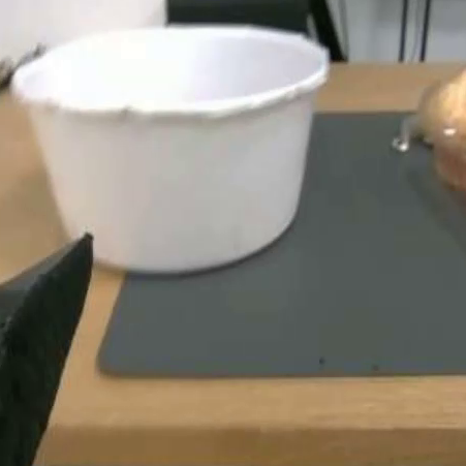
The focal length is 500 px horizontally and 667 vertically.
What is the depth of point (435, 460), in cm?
25.8
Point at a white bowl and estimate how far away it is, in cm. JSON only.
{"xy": [174, 143], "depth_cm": 30.3}
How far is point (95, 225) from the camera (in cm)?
34.5
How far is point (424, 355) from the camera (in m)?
0.281
